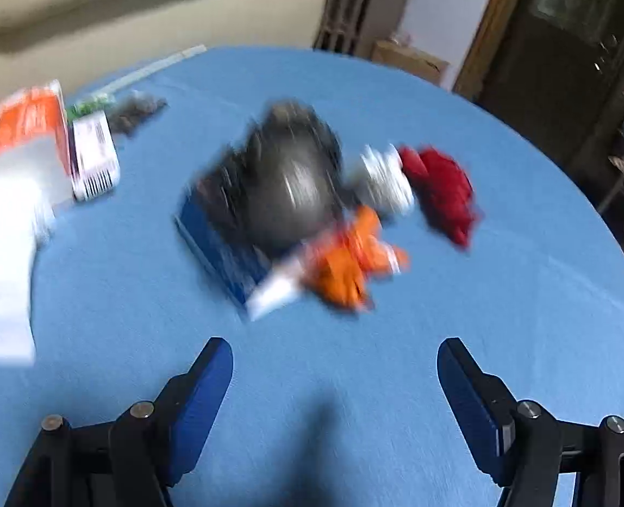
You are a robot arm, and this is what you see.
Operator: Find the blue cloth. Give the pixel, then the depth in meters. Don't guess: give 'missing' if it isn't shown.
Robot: (387, 371), 0.191 m
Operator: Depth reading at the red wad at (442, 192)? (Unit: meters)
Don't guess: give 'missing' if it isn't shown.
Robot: The picture puts the red wad at (442, 192) at a depth of 0.281 m.
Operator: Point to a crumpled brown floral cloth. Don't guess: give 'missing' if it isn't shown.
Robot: missing
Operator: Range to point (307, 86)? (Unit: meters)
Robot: Seen from the camera, point (307, 86) lies at a depth of 0.460 m.
